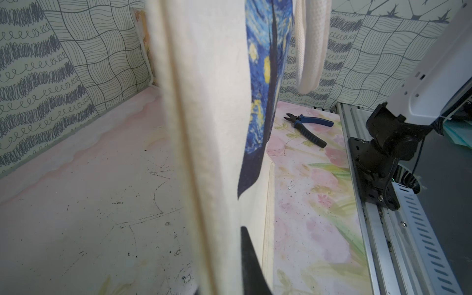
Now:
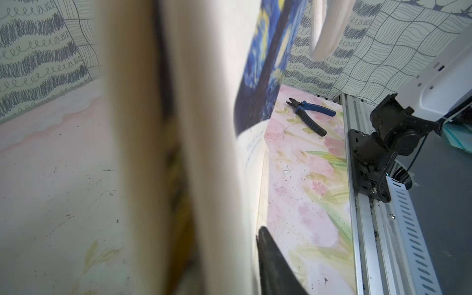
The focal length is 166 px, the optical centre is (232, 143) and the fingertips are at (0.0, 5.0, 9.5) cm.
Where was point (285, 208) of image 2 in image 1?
[293, 225]
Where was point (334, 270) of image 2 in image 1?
[350, 287]
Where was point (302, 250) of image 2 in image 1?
[315, 268]
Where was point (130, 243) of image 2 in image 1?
[143, 277]
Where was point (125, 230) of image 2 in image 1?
[136, 263]
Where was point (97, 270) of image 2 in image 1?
out of view
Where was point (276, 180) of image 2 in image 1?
[281, 197]
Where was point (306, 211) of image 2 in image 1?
[315, 227]
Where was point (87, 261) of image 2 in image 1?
out of view
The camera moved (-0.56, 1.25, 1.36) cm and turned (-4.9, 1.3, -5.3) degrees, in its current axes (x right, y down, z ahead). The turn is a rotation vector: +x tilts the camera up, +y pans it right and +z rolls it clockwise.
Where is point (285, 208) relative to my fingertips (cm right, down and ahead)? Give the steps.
In image 1: (293, 225)
Lens distortion: small
Corrected for the turn = (293, 225) rotated by (4.9, -1.3, 5.3) degrees = (280, 212)
Shift in x = 280 − 285 = -5 px, too small to triangulate
Depth by eye ≈ 31.1 cm
Right of the camera ≈ 9.9 cm
Down from the camera ≈ 11.4 cm
From the fingertips = (right, down, depth) − fingertips = (9.9, 11.4, 31.1) − (0.0, 5.0, 9.5) = (9.9, 6.4, 21.6) cm
Would closing now pinch that exact spot? no
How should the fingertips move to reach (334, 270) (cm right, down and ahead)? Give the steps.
In image 1: (350, 287)
Lens distortion: small
Corrected for the turn = (350, 287) rotated by (4.9, -1.3, 5.3) degrees = (325, 271)
Shift in x = 325 − 334 = -9 px, too small to triangulate
Depth by eye ≈ 25.8 cm
Right of the camera ≈ 15.9 cm
Down from the camera ≈ 18.6 cm
From the fingertips = (right, down, depth) − fingertips = (15.9, 18.6, 25.8) − (0.0, 5.0, 9.5) = (15.9, 13.6, 16.3) cm
Would closing now pinch that exact spot? no
